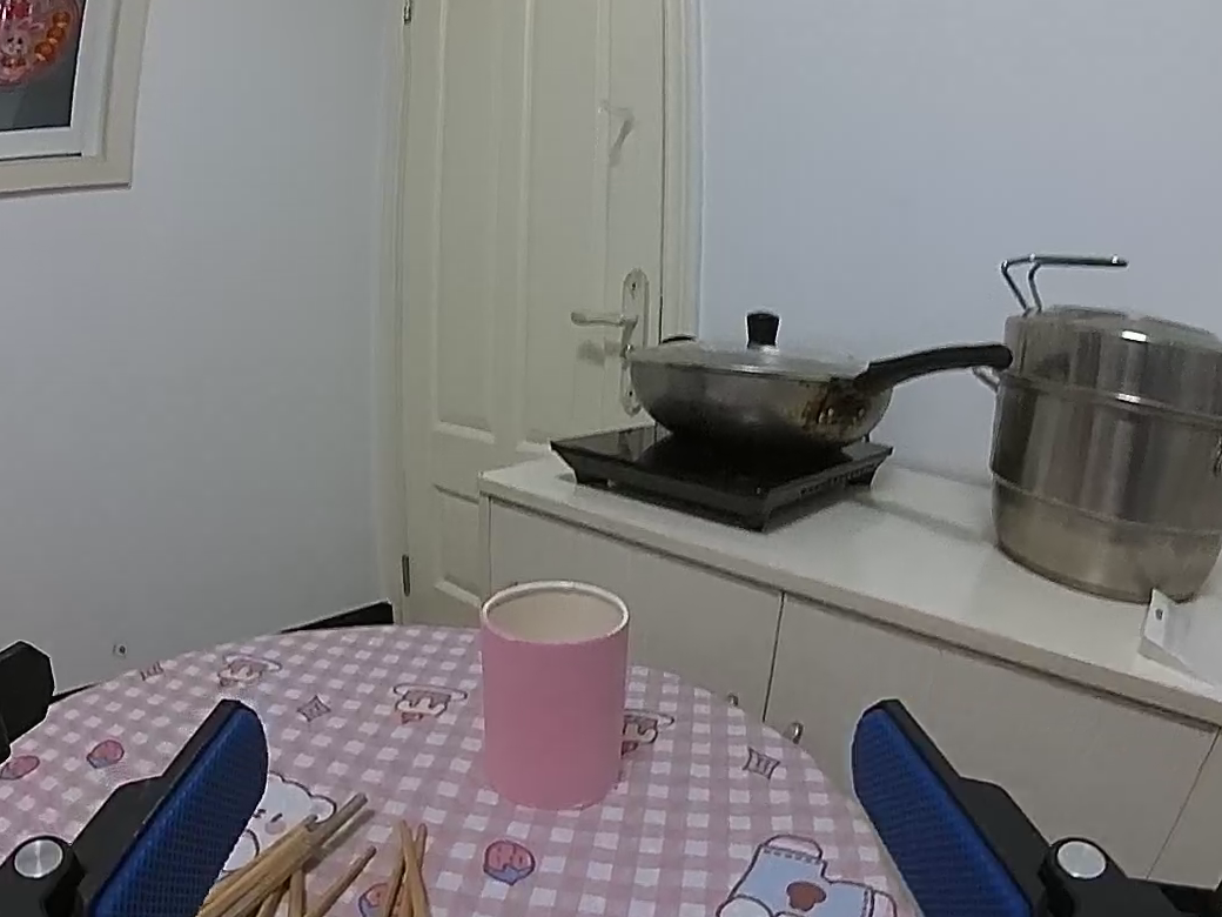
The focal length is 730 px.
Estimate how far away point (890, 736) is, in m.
0.097
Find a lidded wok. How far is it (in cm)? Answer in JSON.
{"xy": [747, 396], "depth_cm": 71.2}
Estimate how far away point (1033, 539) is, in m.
0.554
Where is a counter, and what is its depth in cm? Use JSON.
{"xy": [912, 561], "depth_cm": 59.3}
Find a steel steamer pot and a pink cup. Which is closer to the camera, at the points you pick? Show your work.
Steel steamer pot: pixel (1118, 456), depth: about 46.2 cm
Pink cup: pixel (556, 690), depth: about 36.4 cm
Compare the depths: 36.4 < 46.2
Answer: pink cup
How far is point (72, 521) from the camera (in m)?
1.410
